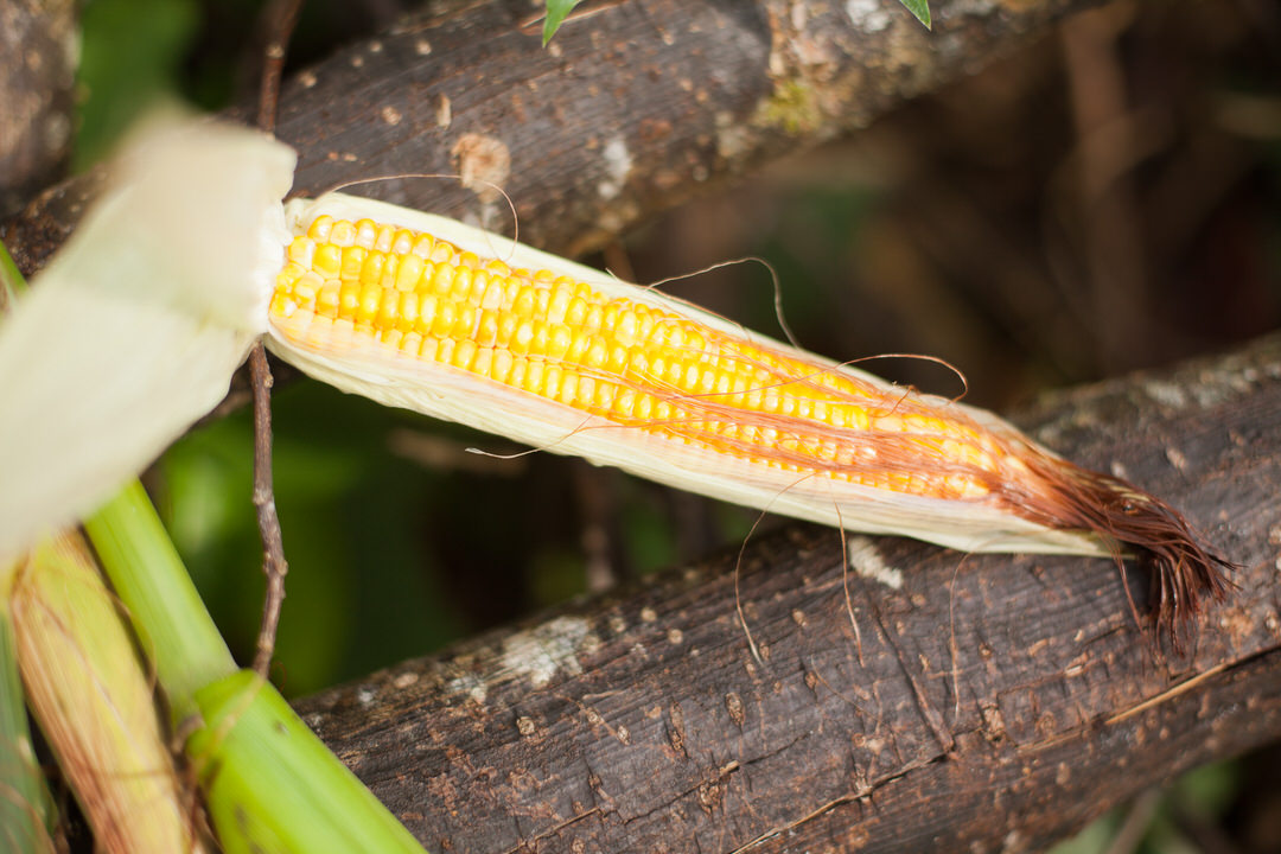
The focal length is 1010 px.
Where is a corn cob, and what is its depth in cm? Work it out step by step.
Position in the image: (684, 395)
Edges: (285, 272), (1222, 563)
Span in the image = √((1222 - 285)² + (563 - 272)²) = 981 px
Actual span ≈ 22.2 cm
Distance from the camera = focal length · actual span / span in the image = 1010 · 22.2 / 981 = 22.9 cm
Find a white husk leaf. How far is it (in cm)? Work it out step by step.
Position in the image: (639, 444)
Edges: (274, 322), (1107, 552)
Span in the image = √((1107 - 274)² + (552 - 322)²) = 864 px
Actual span ≈ 19.9 cm
Distance from the camera = focal length · actual span / span in the image = 1010 · 19.9 / 864 = 23.3 cm
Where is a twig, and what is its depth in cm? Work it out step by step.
Position in the image: (267, 511)
Edges: (259, 342), (267, 673)
Span in the image = √((267 - 259)² + (673 - 342)²) = 331 px
Actual span ≈ 7.0 cm
Distance from the camera = focal length · actual span / span in the image = 1010 · 7.0 / 331 = 21.4 cm
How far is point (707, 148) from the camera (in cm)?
28.3
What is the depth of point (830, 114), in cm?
29.1
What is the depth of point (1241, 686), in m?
0.252
